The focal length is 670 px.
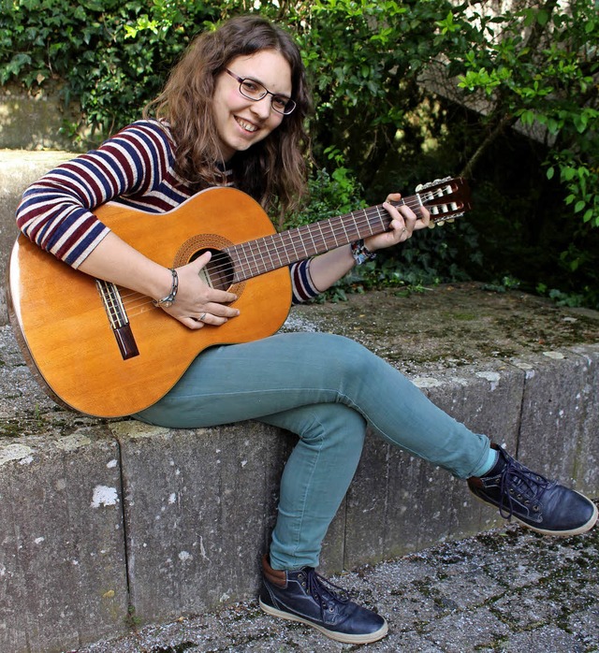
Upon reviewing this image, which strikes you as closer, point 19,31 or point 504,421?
point 504,421

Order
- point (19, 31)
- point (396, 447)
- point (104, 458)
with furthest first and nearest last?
point (19, 31)
point (396, 447)
point (104, 458)

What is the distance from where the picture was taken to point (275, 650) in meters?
1.87

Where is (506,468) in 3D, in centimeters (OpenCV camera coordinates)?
(63, 43, 205)

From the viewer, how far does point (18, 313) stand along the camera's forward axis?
1.63 m

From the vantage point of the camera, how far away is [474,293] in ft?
11.8

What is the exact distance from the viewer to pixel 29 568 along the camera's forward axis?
172 centimetres

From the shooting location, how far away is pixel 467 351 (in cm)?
258

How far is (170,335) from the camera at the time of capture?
5.97ft

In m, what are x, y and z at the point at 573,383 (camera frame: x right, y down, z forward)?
(1.02, 0.21, 2.51)

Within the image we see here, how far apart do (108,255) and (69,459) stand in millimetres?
532

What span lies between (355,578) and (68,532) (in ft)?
3.10

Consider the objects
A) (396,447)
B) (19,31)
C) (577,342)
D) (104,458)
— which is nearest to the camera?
(104,458)

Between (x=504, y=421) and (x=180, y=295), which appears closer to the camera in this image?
(x=180, y=295)

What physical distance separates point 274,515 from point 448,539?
73 centimetres

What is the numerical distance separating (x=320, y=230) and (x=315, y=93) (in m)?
2.04

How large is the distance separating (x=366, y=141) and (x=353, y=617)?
3229 millimetres

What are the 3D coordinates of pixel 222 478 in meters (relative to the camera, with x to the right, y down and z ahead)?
(-0.22, 0.44, 1.95)

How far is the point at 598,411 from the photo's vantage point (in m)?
2.62

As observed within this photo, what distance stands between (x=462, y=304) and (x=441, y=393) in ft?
3.98

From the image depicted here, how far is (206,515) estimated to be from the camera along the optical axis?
1.95m

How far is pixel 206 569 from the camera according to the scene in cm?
200

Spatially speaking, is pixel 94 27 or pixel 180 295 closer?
pixel 180 295
